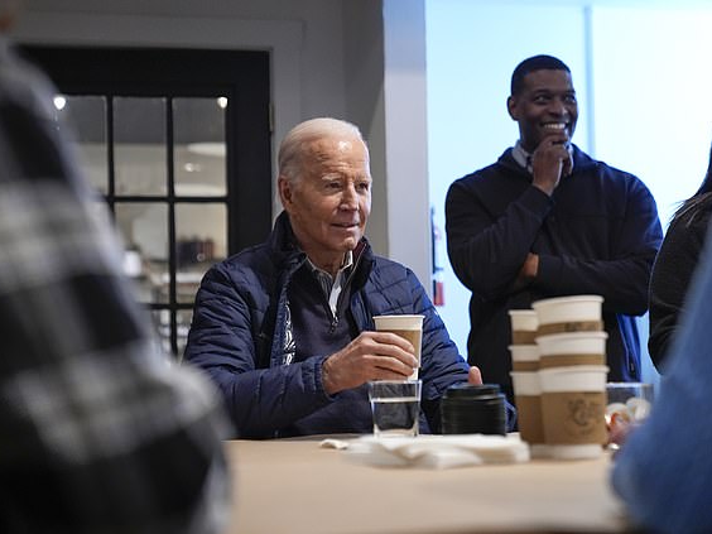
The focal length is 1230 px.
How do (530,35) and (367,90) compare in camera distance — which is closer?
(367,90)

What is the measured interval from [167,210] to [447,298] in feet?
4.16

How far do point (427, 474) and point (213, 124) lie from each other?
122 inches

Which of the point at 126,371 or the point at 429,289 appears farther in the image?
the point at 429,289

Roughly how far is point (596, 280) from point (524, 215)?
0.28m

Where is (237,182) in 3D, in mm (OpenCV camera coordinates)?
(-428, -306, 4439)

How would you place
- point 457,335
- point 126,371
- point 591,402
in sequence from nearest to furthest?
point 126,371 → point 591,402 → point 457,335

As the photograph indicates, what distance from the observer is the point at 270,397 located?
8.06ft

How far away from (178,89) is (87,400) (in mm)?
3671

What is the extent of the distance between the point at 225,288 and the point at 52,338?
1915 millimetres

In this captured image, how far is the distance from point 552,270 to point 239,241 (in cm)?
135

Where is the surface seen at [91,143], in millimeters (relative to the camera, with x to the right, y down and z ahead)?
(-955, -447, 4424)

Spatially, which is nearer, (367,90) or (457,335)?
(367,90)

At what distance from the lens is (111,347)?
856mm

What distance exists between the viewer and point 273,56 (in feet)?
14.6

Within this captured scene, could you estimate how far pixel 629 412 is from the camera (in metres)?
2.00

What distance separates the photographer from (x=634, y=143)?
5.25 meters

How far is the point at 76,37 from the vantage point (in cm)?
428

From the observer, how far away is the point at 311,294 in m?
2.81

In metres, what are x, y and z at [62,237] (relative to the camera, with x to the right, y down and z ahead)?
(-0.21, -0.02, 0.86)

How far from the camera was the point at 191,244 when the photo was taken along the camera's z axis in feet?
14.6

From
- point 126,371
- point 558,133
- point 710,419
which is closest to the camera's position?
point 126,371

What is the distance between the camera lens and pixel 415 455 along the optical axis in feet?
5.28
